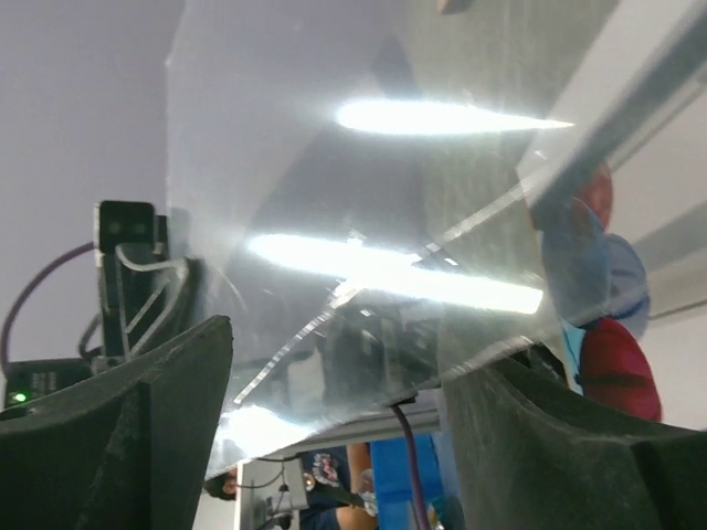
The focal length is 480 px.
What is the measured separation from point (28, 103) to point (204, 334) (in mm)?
675

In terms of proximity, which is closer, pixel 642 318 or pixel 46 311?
pixel 642 318

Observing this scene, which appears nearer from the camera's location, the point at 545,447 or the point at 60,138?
the point at 545,447

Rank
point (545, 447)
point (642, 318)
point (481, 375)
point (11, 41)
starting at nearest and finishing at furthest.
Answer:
point (545, 447) → point (481, 375) → point (642, 318) → point (11, 41)

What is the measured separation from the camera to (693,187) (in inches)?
6.06

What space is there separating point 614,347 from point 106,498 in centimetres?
20.8

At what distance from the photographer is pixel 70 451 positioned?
0.06 m

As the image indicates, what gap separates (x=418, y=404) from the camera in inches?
30.37

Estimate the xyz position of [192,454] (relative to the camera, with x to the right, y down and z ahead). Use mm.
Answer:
(-37, 44, 110)

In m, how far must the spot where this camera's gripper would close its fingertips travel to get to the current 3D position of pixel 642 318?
0.13

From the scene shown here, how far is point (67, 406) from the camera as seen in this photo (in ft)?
0.25

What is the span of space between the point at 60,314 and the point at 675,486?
2.704ft

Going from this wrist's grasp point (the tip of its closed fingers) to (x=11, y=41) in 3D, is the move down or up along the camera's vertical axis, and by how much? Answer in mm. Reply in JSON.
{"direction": "up", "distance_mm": 303}

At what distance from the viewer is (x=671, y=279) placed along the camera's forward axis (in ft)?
0.56

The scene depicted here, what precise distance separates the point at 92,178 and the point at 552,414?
0.71m

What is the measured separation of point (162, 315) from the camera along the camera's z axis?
26.8 cm

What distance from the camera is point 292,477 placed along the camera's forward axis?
0.88 metres

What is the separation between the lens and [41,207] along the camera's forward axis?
2.170 feet

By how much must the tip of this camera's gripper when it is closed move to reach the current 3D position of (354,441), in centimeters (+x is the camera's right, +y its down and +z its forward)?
(0.6, 26.1, 61.0)

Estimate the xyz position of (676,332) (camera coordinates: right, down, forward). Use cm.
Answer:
(11.6, 2.4, 17.1)

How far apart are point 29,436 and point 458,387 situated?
0.09 meters

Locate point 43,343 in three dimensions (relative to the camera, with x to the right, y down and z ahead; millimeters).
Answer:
(-475, 121, 729)

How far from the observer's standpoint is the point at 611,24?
186 mm

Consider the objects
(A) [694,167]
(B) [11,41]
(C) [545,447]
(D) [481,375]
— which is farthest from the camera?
(B) [11,41]

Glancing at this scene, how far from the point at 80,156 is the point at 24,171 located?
0.08m

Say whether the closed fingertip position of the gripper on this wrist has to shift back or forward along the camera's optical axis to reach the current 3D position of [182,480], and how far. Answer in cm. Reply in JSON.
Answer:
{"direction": "back", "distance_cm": 4.4}

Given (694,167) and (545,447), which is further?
(694,167)
